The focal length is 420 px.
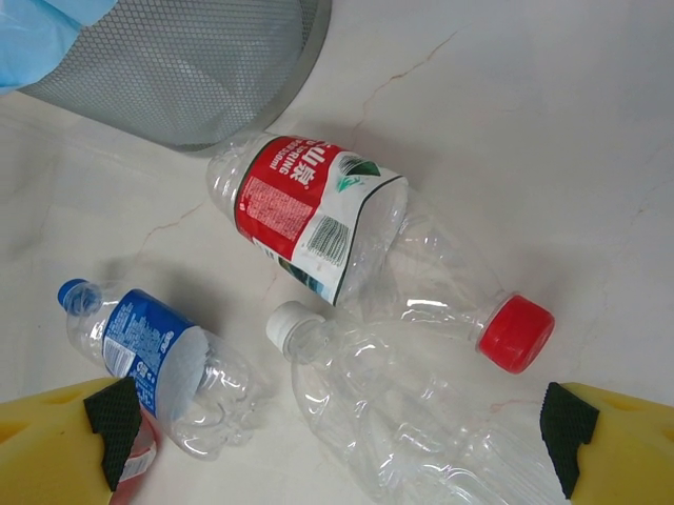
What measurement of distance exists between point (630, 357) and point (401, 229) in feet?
0.42

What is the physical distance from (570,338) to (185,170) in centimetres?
32.5

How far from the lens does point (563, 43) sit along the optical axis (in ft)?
0.74

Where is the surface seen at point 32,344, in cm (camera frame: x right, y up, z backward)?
(-33.7, -10.2, -45.5)

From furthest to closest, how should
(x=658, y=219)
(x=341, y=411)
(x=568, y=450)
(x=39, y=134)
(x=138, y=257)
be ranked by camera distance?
1. (x=39, y=134)
2. (x=138, y=257)
3. (x=341, y=411)
4. (x=658, y=219)
5. (x=568, y=450)

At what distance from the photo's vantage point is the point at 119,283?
0.38 meters

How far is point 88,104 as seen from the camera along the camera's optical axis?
271mm

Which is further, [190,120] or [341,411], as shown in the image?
[190,120]

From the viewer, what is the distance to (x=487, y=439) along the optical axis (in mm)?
207

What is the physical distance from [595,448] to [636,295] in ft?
0.47

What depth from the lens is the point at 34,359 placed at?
447 millimetres

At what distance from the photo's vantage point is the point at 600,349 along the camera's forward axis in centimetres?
19.0

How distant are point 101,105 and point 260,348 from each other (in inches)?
7.76

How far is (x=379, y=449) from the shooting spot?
0.768 feet

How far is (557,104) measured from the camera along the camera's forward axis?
220 millimetres

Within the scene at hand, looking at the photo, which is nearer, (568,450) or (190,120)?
(568,450)

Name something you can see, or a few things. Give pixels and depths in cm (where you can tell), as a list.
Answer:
- red-label bottle (305, 205): 24.3 cm
- blue-label bottle (147, 347): 28.9 cm
- clear bottle (363, 394)

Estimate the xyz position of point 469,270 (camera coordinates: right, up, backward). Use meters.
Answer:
(0.074, -0.010, -0.227)
